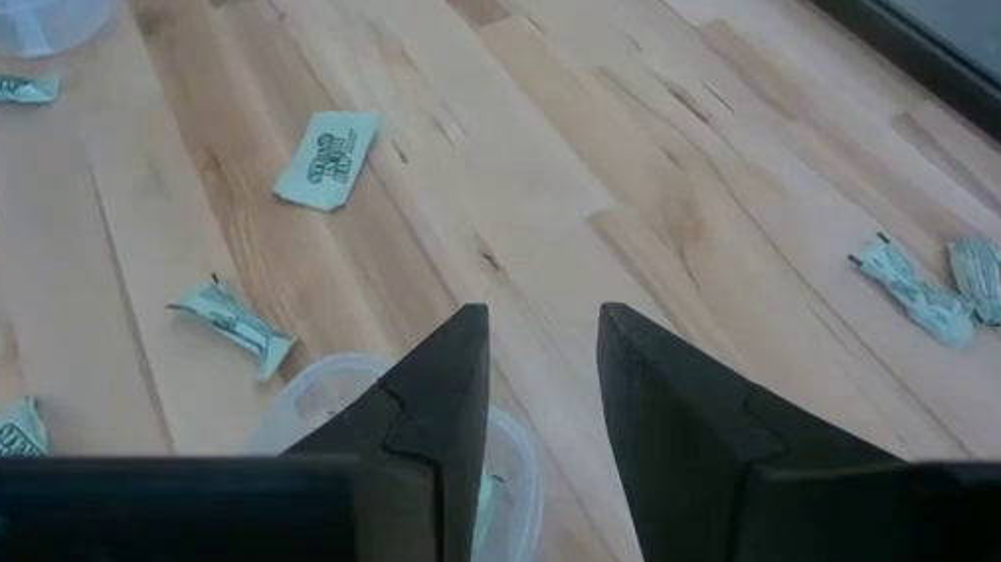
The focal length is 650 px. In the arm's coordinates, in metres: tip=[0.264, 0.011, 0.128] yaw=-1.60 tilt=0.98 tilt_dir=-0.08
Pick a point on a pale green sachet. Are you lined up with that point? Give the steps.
Pale green sachet: at (319, 175)
Where the gripper would land if it went straight down: (480, 511)
Offset right in the image ≈ -0.080 m
Offset up in the image ≈ 0.152 m
Image right, in the arm's axes = (cos(yaw), sin(yaw)) = (cos(-1.60), sin(-1.60)) = (-0.029, -1.000)
Image up, in the arm's axes = (-sin(yaw), cos(yaw)) = (1.000, -0.029)
Move = offset right × image right + offset up × image up = -0.080 × (-0.029, -1.000) + 0.152 × (1.000, -0.029) = (0.154, 0.076) m
New position = tip + move = (0.264, 0.011) + (0.154, 0.076) = (0.418, 0.087) m
Length of the move = √(0.154² + 0.076²) = 0.172 m
Lined up (within 0.02 m)? 0.172 ≥ 0.02, so no
